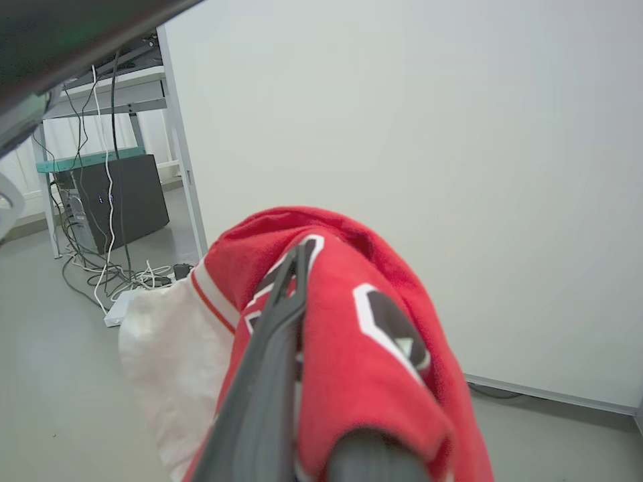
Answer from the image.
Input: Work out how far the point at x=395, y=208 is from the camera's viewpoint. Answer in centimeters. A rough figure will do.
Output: I'd estimate 62 centimeters.
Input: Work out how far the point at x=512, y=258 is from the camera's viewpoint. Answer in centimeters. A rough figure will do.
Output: I'd estimate 57 centimeters.
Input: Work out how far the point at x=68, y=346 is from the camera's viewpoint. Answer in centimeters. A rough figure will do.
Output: I'd estimate 101 centimeters.
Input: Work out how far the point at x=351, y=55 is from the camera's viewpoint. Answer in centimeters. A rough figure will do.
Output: I'd estimate 56 centimeters.
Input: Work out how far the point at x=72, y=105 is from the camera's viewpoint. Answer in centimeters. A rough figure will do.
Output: I'd estimate 111 centimeters.
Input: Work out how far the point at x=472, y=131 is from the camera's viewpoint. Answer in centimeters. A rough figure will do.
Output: I'd estimate 53 centimeters.
